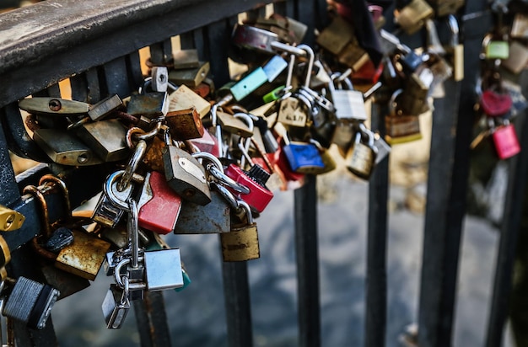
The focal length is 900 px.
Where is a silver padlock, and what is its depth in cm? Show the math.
Position in the image: (106, 205)
Opposite edges: (103, 225), (121, 170)
Span in pixels = √((121 − 103)² + (225 − 170)²) = 58 px
Real span ≈ 4.1 cm
Depth = focal length × real span / span in pixels = 900 × 4.1 / 58 = 63.6 cm
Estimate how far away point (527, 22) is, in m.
1.116
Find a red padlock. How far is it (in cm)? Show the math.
Position in the image: (158, 205)
Opposite edges: (154, 171), (161, 233)
Span in pixels = √((161 − 154)² + (233 − 171)²) = 62 px
Real span ≈ 4.6 cm
Depth = focal length × real span / span in pixels = 900 × 4.6 / 62 = 66.8 cm
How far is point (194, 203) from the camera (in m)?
0.679
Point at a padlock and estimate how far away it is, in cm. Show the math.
Position in the image: (81, 244)
Opposite edges: (30, 185), (94, 278)
Span in pixels = √((94 − 30)² + (278 − 185)²) = 113 px
Real span ≈ 8.1 cm
Depth = focal length × real span / span in pixels = 900 × 8.1 / 113 = 64.5 cm
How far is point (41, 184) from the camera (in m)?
0.641
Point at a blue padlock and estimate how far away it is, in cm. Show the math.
Position in the image: (303, 156)
Opposite edges: (282, 139), (322, 168)
Span in pixels = √((322 − 282)² + (168 − 139)²) = 49 px
Real span ≈ 4.4 cm
Depth = focal length × real span / span in pixels = 900 × 4.4 / 49 = 80.8 cm
